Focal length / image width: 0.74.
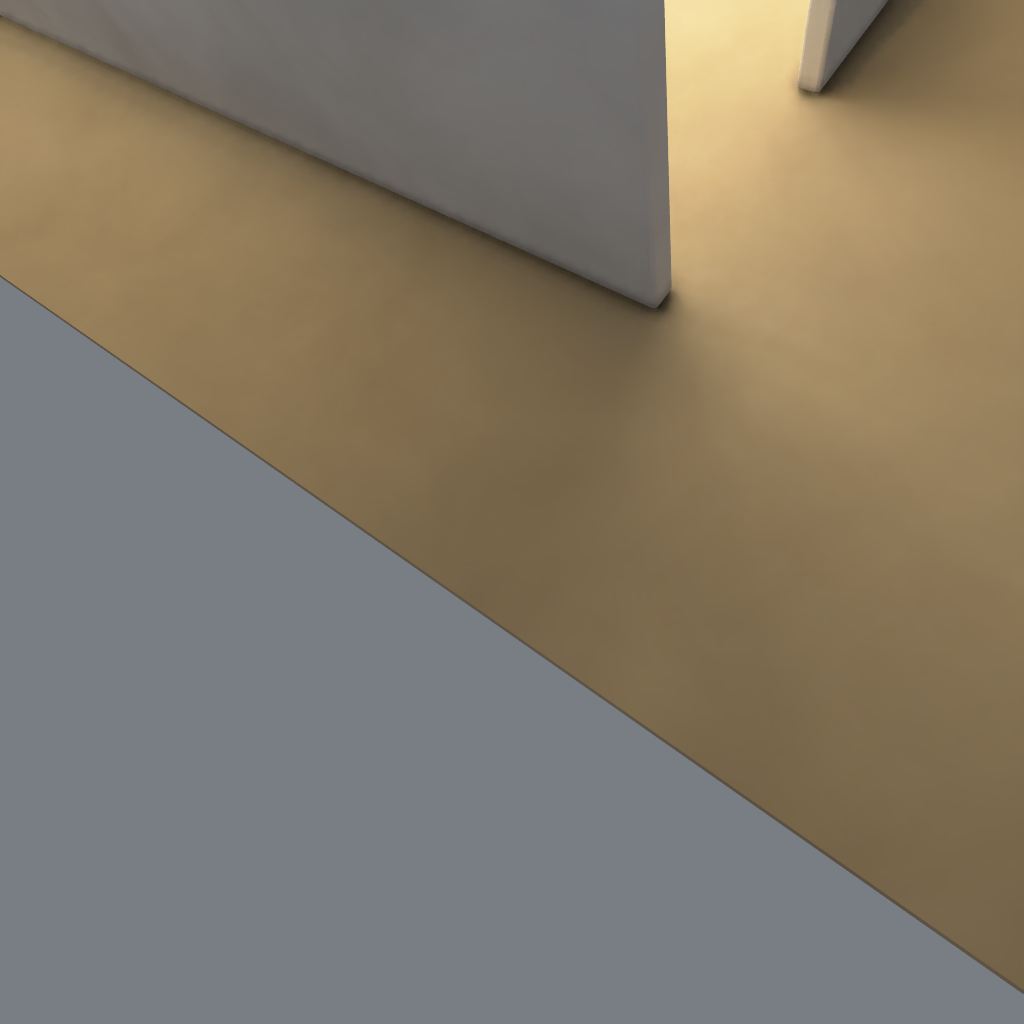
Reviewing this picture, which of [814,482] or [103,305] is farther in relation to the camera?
[103,305]

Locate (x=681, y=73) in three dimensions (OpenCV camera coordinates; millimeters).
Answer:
(354, -916, 1603)

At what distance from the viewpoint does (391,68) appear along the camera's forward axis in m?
1.27

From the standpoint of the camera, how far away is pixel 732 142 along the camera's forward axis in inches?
59.14

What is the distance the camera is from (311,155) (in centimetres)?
174.0

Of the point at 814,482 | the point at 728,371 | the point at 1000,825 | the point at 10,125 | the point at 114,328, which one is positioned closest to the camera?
the point at 1000,825

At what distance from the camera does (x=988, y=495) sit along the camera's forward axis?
113.9 centimetres

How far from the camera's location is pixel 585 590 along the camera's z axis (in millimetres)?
1209

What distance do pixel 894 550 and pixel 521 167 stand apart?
84.8cm

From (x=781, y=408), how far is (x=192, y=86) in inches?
61.81

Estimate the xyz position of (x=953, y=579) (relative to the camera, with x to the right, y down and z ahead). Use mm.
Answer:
(635, 97, 1103)

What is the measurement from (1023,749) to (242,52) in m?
1.81

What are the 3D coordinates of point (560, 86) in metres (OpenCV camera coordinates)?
(0.067, -0.589, 1.062)

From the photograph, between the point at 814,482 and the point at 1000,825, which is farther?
the point at 814,482

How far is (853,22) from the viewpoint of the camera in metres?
1.46

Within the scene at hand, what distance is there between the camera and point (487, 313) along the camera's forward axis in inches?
57.56

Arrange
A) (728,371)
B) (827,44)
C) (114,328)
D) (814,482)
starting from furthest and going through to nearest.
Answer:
(114,328), (827,44), (728,371), (814,482)

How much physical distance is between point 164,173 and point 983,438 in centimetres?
181.4

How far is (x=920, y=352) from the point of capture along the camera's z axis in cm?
125.0

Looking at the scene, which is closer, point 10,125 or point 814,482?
point 814,482

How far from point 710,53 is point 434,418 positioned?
0.99m

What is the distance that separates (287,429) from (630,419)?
64.3cm

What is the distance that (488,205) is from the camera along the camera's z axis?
4.717 ft
